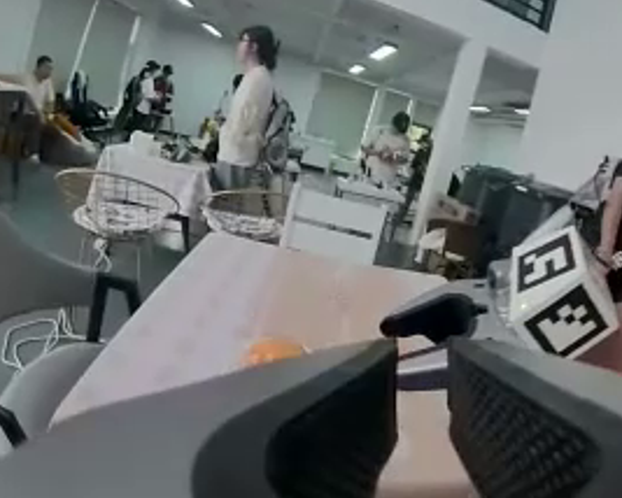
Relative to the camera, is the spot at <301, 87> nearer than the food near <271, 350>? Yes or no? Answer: no
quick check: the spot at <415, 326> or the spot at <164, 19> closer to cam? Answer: the spot at <415, 326>
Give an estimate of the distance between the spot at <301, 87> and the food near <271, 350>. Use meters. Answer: 6.84 m
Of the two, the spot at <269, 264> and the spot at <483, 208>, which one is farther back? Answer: the spot at <483, 208>
